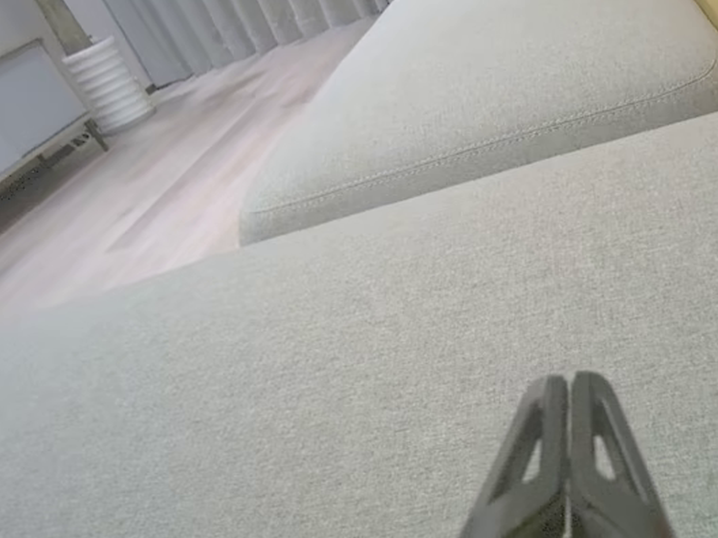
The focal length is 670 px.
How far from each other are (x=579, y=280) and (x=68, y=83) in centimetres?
333.3

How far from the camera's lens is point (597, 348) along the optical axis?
25.5 cm

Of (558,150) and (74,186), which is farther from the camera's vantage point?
(74,186)

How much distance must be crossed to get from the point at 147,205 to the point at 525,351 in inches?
85.37

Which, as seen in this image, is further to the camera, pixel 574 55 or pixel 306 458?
pixel 574 55

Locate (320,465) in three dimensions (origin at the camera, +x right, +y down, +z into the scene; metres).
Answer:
(-0.016, 0.080, 0.281)

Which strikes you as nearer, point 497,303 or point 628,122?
point 497,303

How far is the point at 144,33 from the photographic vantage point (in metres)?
4.27

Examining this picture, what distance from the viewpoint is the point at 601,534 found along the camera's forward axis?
0.223ft

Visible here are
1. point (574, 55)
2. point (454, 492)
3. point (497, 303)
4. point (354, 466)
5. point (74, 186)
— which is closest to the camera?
point (454, 492)

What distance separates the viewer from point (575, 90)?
626mm

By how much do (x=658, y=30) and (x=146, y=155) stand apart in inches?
100.16

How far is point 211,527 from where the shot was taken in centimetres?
28.4

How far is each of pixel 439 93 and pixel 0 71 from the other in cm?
270.5

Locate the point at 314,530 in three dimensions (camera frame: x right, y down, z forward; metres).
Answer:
(-0.017, 0.097, 0.255)

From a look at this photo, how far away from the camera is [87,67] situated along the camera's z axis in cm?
352.1

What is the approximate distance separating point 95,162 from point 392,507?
321.6cm

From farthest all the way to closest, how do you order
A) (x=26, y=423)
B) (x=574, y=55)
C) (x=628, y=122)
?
(x=574, y=55), (x=628, y=122), (x=26, y=423)

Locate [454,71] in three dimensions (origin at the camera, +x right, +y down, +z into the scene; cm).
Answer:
(10.4, -21.5, 75.4)

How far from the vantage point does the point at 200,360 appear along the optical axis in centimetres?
40.4

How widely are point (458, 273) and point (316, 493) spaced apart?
138 millimetres

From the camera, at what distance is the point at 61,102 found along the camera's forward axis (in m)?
3.22

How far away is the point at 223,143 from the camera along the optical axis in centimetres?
263.3
